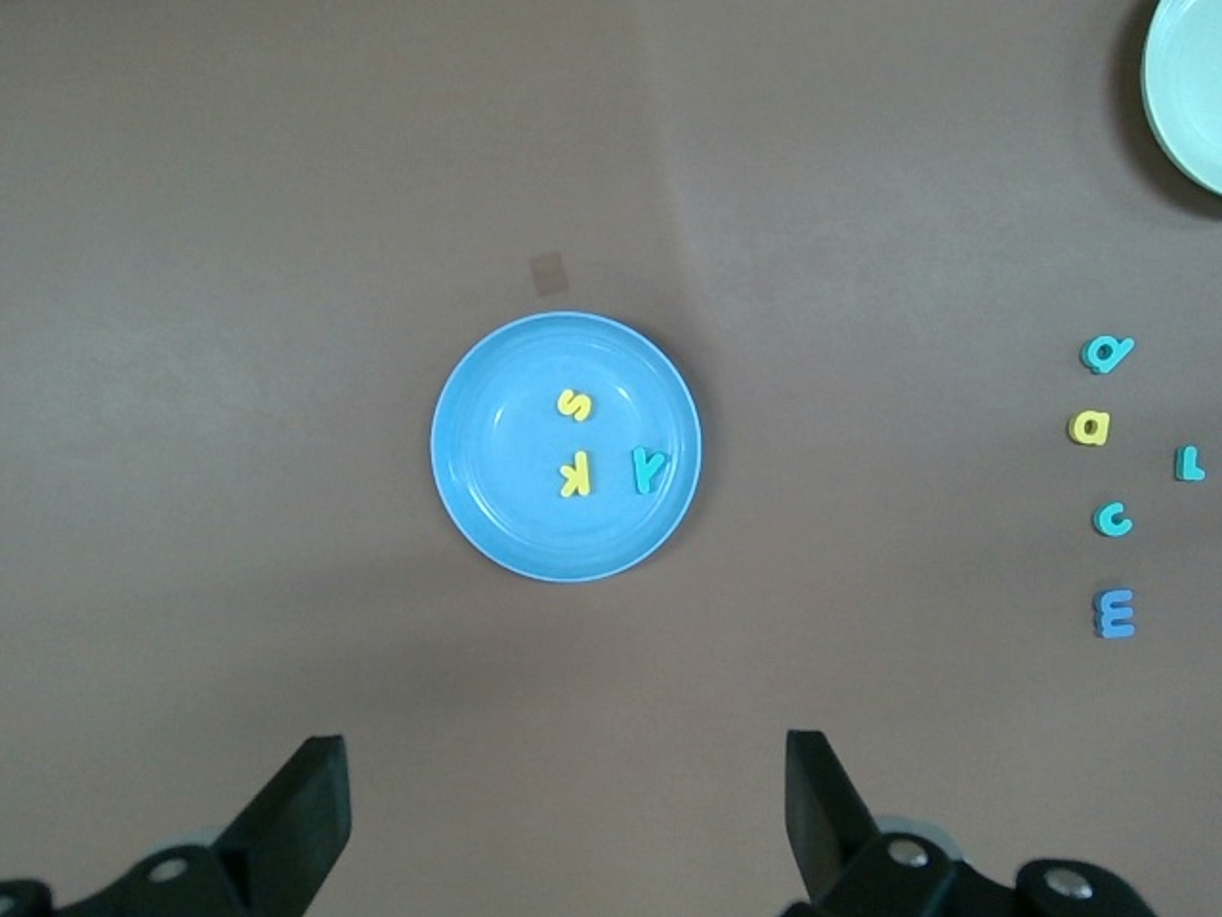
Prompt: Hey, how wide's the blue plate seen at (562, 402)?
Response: 19.6 cm

